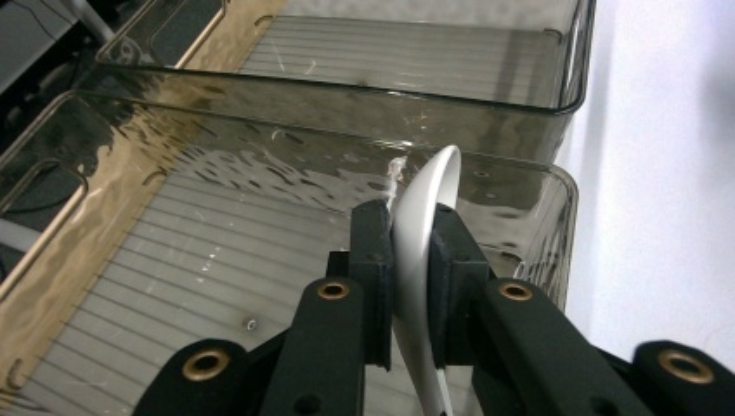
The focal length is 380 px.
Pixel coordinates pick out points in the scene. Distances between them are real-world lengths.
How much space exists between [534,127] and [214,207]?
0.632 ft

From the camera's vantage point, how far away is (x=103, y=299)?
224mm

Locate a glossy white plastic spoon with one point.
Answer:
(420, 260)

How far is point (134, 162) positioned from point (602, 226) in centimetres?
28.4

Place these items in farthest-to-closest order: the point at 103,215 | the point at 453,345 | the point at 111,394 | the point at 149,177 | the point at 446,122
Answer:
the point at 149,177
the point at 103,215
the point at 111,394
the point at 446,122
the point at 453,345

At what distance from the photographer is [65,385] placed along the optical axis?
0.203m

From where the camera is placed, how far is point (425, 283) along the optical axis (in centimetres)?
8.4

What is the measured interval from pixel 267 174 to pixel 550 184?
14.7cm

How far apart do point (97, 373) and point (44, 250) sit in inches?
3.02

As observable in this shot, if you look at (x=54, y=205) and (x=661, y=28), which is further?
(x=661, y=28)

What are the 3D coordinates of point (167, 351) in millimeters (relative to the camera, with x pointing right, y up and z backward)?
(-107, -77, -200)

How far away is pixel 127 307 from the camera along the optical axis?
0.218 m

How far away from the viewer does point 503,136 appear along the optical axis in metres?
0.156

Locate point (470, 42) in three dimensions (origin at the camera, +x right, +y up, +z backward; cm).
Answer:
(7.5, 12.1, -27.5)

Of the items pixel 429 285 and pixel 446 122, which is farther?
pixel 446 122

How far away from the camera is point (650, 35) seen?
24.6 centimetres

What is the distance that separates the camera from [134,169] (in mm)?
249

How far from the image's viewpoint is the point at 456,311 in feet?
0.251
